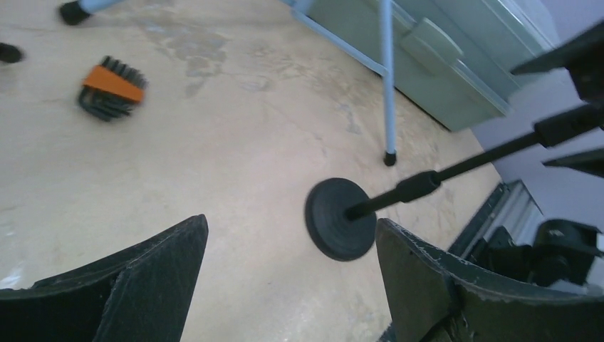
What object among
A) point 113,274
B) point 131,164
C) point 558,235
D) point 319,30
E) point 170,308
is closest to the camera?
point 113,274

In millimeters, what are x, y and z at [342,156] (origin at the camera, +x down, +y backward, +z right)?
(-23, -453, 54)

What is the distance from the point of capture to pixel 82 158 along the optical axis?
0.909 ft

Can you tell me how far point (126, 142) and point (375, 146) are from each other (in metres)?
0.351

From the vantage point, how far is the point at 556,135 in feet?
0.687

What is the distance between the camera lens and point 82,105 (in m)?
0.277

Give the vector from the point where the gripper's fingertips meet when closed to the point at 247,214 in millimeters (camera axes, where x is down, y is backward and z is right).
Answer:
(22, -194, -58)

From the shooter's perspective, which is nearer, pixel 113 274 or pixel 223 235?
pixel 113 274

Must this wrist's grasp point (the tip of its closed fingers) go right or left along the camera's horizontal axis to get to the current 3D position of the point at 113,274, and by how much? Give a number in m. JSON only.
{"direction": "left", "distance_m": 0.042}

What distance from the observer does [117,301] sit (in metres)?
0.076

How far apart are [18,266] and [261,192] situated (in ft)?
0.709

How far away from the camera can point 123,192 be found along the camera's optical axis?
0.935ft

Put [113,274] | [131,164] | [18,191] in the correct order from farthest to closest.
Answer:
[131,164] > [18,191] > [113,274]

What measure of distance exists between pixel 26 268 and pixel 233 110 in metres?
0.246

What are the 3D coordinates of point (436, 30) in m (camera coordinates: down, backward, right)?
(-0.214, -0.461, 0.197)

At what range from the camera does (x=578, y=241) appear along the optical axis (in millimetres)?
425

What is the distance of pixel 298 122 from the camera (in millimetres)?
432

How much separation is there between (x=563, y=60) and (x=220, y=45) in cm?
38.1

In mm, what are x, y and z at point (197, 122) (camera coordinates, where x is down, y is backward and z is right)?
(-56, -350, -124)

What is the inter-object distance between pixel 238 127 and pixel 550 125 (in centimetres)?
30.3

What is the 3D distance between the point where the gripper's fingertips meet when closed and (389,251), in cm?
4.9

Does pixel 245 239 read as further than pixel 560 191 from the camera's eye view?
No

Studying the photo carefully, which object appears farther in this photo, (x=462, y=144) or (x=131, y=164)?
(x=462, y=144)

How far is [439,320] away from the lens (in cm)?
7.9

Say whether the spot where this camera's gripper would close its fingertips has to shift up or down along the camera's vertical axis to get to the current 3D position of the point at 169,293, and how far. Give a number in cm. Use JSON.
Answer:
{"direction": "down", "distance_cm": 1.7}

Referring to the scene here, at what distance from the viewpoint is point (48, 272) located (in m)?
0.237

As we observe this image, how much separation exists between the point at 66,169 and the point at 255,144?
18.9cm
